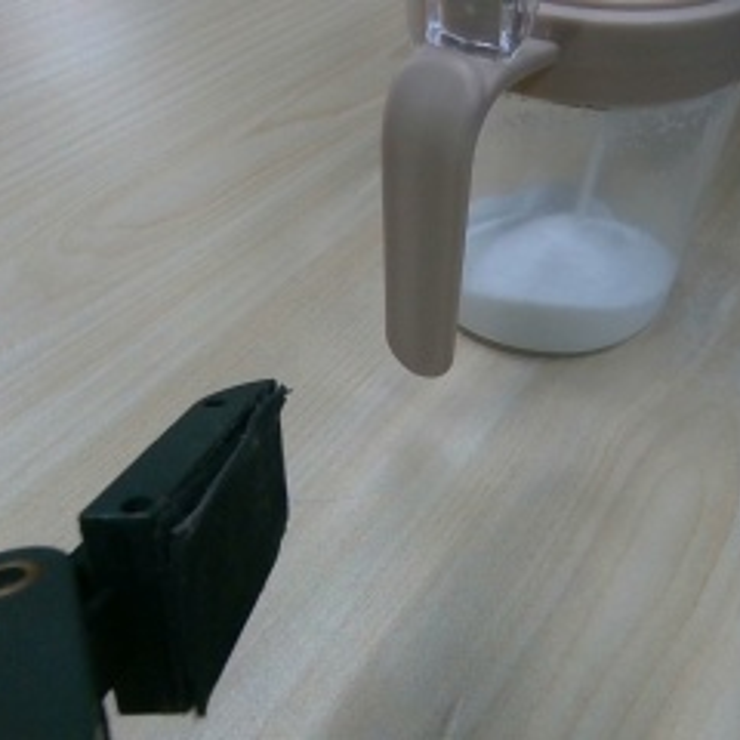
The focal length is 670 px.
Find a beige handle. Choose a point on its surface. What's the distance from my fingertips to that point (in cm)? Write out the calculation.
Where the fingertips would meet: at (523, 415), depth ≈ 11.4 cm
Beige handle: at (448, 84), depth ≈ 11.2 cm
Ahead = object depth - fingertip depth = 11.2 - 11.4 = -0.2 cm
Right of the fingertips ≈ -1.3 cm
Down from the fingertips ≈ -5.5 cm
Straight-line distance = √(ahead² + right² + down²) = √((-0.2)² + (-1.3)² + (-5.5)²) = 5.7 cm
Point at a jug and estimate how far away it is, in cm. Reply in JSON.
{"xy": [541, 217], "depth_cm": 15.8}
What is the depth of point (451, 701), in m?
0.13
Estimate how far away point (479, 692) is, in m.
0.13
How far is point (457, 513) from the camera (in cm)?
15.8
